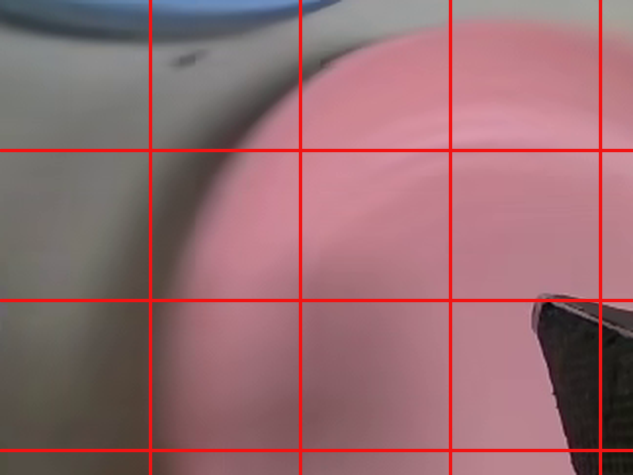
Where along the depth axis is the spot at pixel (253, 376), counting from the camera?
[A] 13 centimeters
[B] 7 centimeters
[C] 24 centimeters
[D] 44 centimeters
A
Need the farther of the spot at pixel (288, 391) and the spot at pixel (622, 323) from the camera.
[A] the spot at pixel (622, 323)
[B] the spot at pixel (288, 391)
B
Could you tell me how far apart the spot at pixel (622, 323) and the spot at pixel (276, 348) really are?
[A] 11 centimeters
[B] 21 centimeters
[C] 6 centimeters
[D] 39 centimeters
C
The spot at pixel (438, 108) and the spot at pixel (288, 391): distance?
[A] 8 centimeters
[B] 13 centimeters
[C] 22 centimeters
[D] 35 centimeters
A
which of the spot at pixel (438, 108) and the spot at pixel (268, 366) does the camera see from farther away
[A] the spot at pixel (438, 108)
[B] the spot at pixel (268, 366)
A
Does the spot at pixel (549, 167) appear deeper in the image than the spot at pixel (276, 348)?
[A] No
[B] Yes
B
